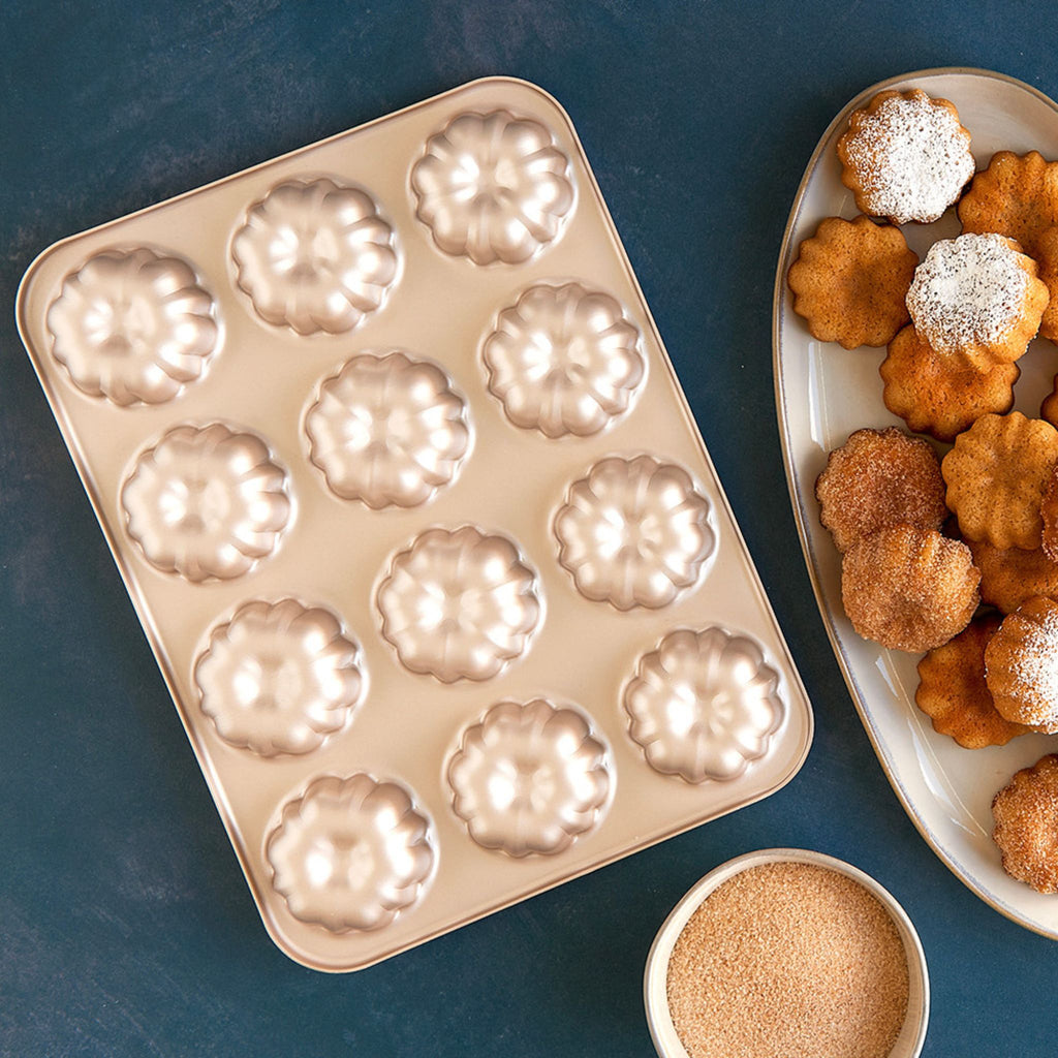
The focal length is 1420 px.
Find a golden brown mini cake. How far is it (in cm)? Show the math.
Pixel: (906, 157)
Edges: (871, 99), (939, 215)
Apparent size = √((939 - 871)² + (215 - 99)²) = 134 px
Actual size ≈ 5.9 cm
Distance from the camera = focal length · actual size / apparent size = 1420 · 5.9 / 134 = 62.5 cm
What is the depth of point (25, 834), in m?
0.671
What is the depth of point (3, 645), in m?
0.667
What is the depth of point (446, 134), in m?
0.626
